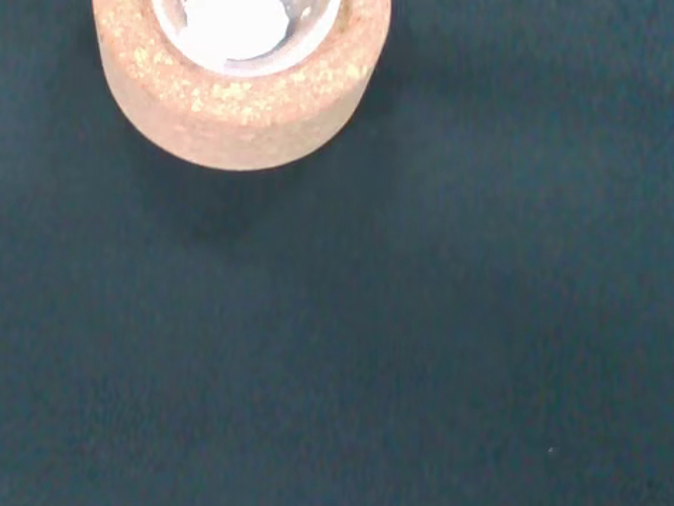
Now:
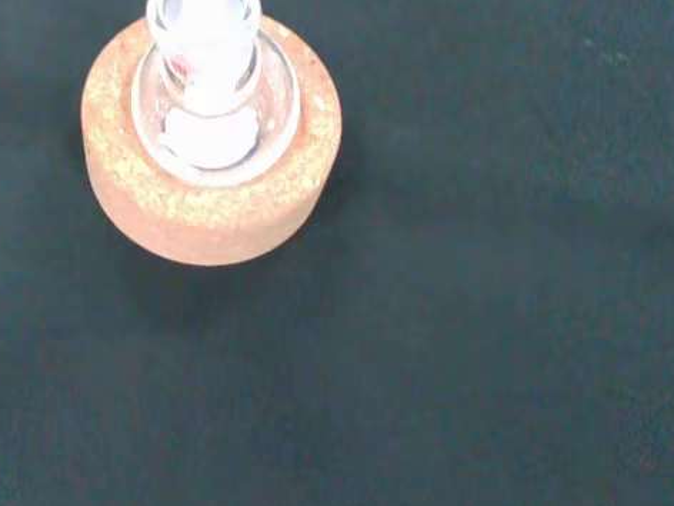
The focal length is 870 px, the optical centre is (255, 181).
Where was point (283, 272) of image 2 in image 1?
[323, 177]
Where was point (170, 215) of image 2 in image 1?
[195, 108]
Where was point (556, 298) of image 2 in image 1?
[634, 202]
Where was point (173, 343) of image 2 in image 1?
[201, 256]
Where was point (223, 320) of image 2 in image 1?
[257, 231]
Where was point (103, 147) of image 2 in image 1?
[118, 33]
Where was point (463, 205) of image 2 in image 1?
[527, 100]
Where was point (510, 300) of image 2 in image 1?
[582, 206]
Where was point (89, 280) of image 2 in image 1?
[106, 187]
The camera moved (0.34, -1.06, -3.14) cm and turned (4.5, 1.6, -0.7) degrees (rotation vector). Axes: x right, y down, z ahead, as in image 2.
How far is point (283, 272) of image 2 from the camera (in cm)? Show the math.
In image 1: (323, 177)
Lens distortion: small
Without the rotation = (323, 177) rotated by (-4.5, -1.6, 0.7) degrees = (298, 246)
Parallax in y = 246 - 272 = -26 px
Pixels from centre = 246 - 181 = 65 px
Depth = (focal length · move down - pixels from centre · move ahead) / parallax = (870 · (-1.06) - 65 · (-3.14)) / (-26) = (-922.2 - (-204.1)) / (-26) = -718.1 / (-26) = 27.6 cm
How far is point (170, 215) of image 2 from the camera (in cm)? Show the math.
In image 1: (195, 108)
Lens distortion: small
Without the rotation = (195, 108) rotated by (-4.5, -1.6, 0.7) degrees = (171, 176)
Parallax in y = 176 - 215 = -39 px
Pixels from centre = 176 - 181 = -5 px
Depth = (focal length · move down - pixels from centre · move ahead) / parallax = (870 · (-1.06) - (-5) · (-3.14)) / (-39) = (-922.2 - 15.7) / (-39) = -937.9 / (-39) = 24.0 cm
